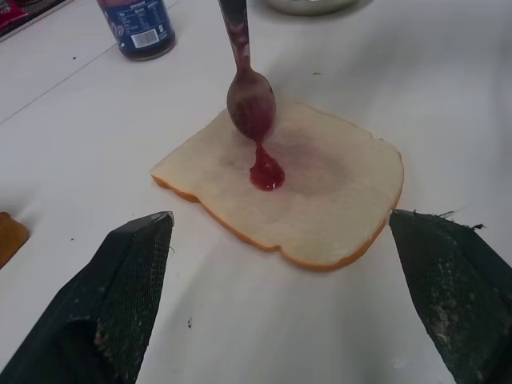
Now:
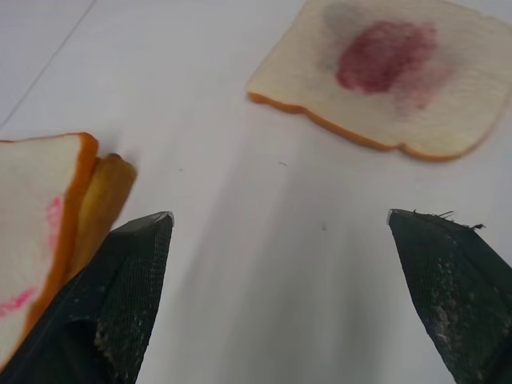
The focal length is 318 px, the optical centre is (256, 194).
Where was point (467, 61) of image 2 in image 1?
[353, 174]
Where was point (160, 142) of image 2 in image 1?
[60, 213]
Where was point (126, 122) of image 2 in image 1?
[38, 188]
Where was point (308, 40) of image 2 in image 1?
[219, 137]
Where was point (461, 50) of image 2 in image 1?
[350, 163]
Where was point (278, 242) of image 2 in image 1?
hidden
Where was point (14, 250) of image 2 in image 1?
out of view
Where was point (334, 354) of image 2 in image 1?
out of view
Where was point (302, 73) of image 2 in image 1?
[204, 165]
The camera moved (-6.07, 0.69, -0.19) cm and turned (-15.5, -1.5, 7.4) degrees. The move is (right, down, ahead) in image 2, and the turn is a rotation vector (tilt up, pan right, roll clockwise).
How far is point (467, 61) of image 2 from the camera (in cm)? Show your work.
In image 1: (353, 174)
Lens distortion: small
Without the rotation = (353, 174) rotated by (15.5, 1.5, -7.4) degrees = (359, 69)
Shift in x = 359 - 467 = -108 px
Pixels from centre = 359 - 256 = 103 px
Depth = (focal length × move right - pixels from centre × move ahead) / shift = (318 × (-6.07) - 103 × (-0.19)) / (-108) = (-1930.26 - (-19.57)) / (-108) = -1910.69 / (-108) = 17.7 cm
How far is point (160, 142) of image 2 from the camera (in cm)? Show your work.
In image 1: (60, 213)
Lens distortion: small
Without the rotation = (60, 213) rotated by (15.5, 1.5, -7.4) degrees = (68, 151)
Shift in x = 68 - 160 = -92 px
Pixels from centre = 68 - 256 = -188 px
Depth = (focal length × move right - pixels from centre × move ahead) / shift = (318 × (-6.07) - (-188) × (-0.19)) / (-92) = (-1930.26 - 35.72) / (-92) = -1965.98 / (-92) = 21.4 cm
